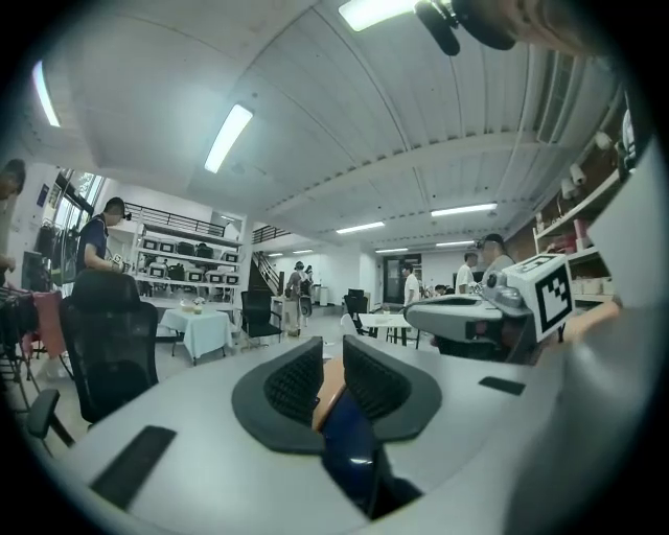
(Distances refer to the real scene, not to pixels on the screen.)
The direct distance between the spot at x=320, y=254 and the spot at x=355, y=242 works out to 4.4ft.
The spot at x=355, y=242 lies at roughly 17.0ft from the camera.
The spot at x=314, y=210 and the spot at x=237, y=336 differ in depth, and the closer of them is the spot at x=237, y=336.
In this image, the depth of the spot at x=320, y=254 is roughly 18.4ft.
The camera sees the spot at x=371, y=264 at a depth of 17.8ft.
The direct distance between the spot at x=237, y=336 and the spot at x=314, y=210 works out to 10.3ft.
